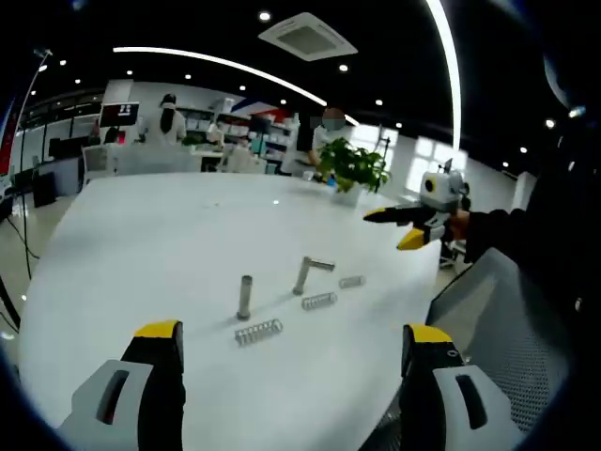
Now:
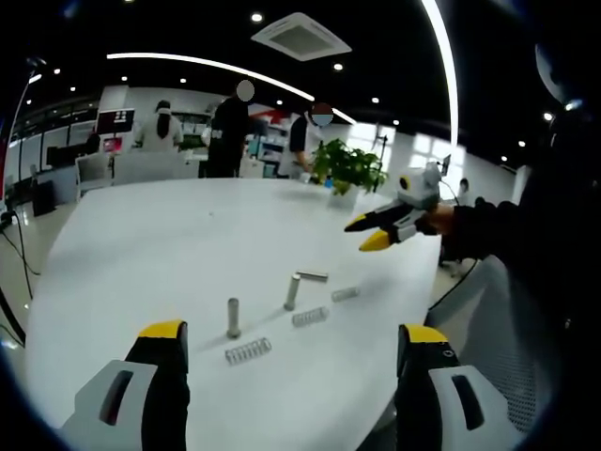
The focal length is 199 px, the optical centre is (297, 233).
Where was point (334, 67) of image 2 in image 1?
[340, 68]
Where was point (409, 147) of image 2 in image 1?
[412, 151]
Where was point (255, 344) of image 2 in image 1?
[266, 325]
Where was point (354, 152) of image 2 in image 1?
[358, 151]
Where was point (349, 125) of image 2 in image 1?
[352, 127]
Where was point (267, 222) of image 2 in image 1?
[272, 214]
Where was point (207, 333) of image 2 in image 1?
[215, 315]
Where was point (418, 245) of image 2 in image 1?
hidden
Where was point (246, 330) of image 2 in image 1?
[256, 312]
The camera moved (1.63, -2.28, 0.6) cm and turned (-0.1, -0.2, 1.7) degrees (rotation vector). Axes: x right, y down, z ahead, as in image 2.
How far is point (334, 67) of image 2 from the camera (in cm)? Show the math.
In image 1: (340, 68)
Lens distortion: too large to triangulate
Depth by eye ≈ 265.4 cm
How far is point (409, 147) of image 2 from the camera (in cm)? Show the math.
In image 1: (412, 151)
Lens distortion: too large to triangulate
Depth by eye ≈ 387.9 cm
